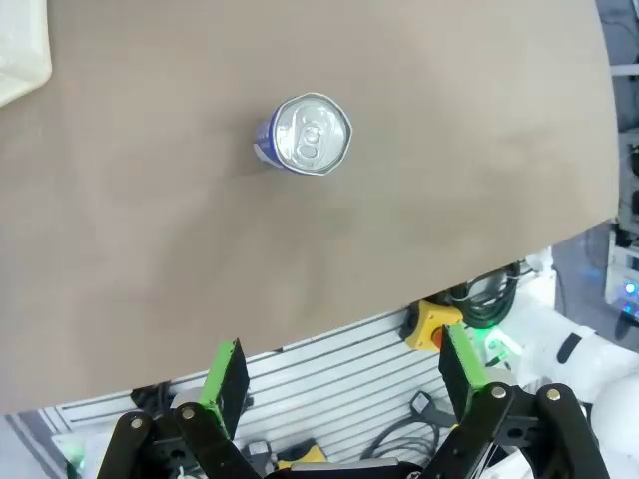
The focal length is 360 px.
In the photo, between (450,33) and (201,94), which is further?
(450,33)

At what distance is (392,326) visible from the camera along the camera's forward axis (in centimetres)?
59.5

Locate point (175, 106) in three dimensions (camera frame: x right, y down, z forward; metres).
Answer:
(-0.135, -0.130, 0.303)

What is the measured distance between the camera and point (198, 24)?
286mm

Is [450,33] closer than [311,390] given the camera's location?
Yes

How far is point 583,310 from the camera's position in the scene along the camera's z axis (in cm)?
191.4

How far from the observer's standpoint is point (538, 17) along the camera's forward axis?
1.241ft

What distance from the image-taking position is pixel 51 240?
296 mm

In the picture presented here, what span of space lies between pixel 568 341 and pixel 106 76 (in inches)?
28.67

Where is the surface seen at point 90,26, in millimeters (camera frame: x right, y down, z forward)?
(-223, -213, 255)

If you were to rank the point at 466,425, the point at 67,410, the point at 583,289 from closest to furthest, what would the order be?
the point at 466,425
the point at 67,410
the point at 583,289

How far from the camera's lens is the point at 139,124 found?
0.297m

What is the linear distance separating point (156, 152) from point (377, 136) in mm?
222

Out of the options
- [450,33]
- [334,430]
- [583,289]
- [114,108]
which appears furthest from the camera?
[583,289]

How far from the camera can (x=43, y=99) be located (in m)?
0.260

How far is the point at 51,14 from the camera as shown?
0.236m

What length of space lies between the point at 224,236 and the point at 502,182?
1.128 feet

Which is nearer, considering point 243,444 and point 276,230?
point 276,230

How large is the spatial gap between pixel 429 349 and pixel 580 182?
37.0 centimetres

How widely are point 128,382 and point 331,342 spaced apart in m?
0.322

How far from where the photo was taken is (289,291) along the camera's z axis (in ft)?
1.244

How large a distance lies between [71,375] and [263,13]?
1.460 feet

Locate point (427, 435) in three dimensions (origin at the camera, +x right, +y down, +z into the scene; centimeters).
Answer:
(23.5, 41.5, 69.3)
